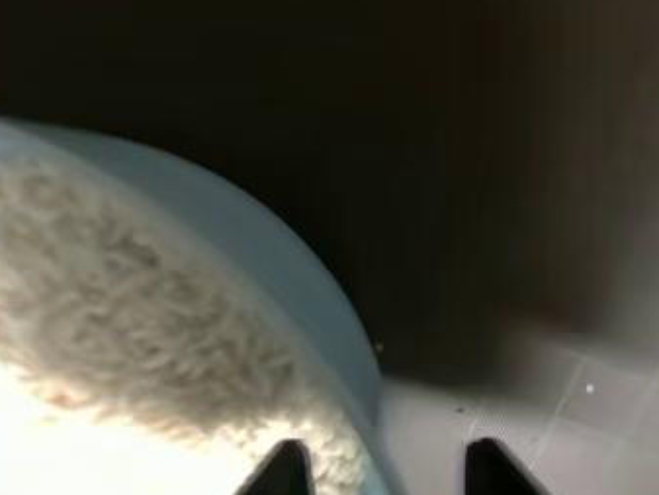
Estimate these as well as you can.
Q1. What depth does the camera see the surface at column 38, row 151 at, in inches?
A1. 4.3 in

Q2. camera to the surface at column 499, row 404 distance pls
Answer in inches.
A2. 4.3 in

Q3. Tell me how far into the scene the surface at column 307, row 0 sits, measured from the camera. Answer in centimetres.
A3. 9.6 cm

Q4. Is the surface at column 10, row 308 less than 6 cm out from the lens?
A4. no

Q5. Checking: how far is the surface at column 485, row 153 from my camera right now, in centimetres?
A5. 9.8 cm

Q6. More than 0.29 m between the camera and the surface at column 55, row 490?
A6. no

